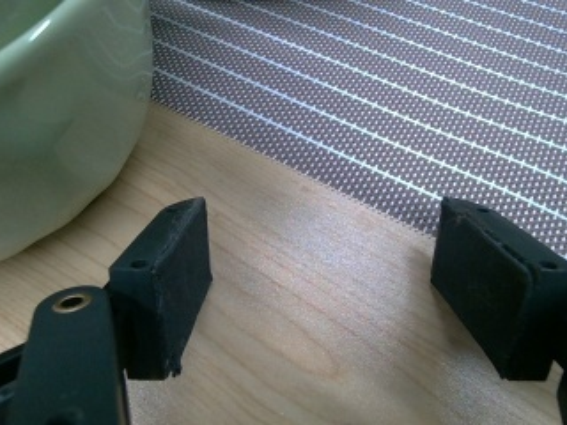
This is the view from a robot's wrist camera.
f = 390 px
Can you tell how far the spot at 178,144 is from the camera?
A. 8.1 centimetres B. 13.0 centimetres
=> B
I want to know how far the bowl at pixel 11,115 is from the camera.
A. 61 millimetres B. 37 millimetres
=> A
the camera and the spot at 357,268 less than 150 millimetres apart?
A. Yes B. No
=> A
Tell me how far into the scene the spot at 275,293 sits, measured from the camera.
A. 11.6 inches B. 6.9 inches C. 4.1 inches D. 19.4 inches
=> C
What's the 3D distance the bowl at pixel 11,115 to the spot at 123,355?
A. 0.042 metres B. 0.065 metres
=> A
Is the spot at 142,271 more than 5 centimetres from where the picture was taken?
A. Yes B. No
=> A
